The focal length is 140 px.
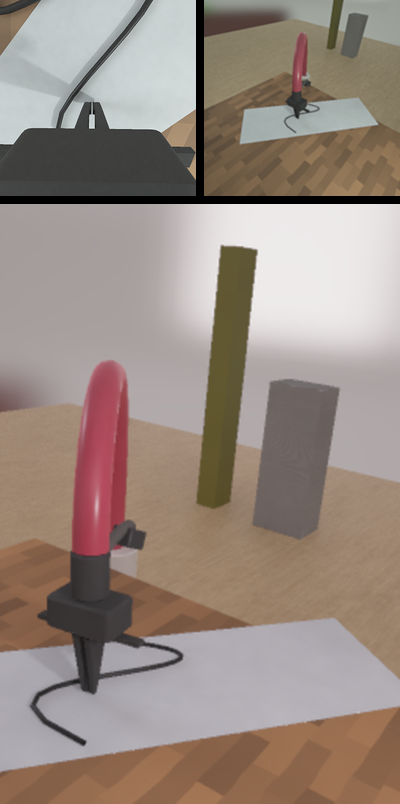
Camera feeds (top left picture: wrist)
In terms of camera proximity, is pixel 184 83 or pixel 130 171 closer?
pixel 130 171

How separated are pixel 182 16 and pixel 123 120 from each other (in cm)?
13.1

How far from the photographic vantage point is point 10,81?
6.09 inches

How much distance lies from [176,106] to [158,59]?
7.0 cm

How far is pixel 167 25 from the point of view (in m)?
0.14

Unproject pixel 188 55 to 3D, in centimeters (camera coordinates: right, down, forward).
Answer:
(10.1, -4.7, 15.9)

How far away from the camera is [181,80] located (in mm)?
171

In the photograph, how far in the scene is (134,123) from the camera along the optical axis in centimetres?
19.1

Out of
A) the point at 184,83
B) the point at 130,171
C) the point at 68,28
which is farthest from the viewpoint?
the point at 184,83

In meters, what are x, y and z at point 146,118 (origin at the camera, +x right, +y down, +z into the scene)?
(0.064, 0.028, 0.190)

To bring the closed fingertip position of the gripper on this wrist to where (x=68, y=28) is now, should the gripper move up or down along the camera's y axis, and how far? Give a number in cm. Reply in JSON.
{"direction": "up", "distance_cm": 7.8}

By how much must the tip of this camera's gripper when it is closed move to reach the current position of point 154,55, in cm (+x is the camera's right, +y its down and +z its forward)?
(7.0, -5.5, -1.5)

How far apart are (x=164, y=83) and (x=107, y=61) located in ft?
0.25

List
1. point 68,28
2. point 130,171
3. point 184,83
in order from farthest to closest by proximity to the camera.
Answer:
point 184,83
point 68,28
point 130,171

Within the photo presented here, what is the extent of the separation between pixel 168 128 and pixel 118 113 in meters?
0.08

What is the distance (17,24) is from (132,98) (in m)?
0.15

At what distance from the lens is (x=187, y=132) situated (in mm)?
204

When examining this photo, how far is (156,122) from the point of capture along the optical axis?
19.3cm

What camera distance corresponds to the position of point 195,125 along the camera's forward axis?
20.0cm

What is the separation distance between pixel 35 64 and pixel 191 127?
0.22 meters

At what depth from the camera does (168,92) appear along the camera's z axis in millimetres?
176

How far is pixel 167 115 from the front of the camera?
0.623 feet

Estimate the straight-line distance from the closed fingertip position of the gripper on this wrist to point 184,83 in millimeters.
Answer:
114

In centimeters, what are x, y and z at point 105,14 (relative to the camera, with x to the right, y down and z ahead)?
(0.7, -8.2, 13.6)

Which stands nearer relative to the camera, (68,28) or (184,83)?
(68,28)
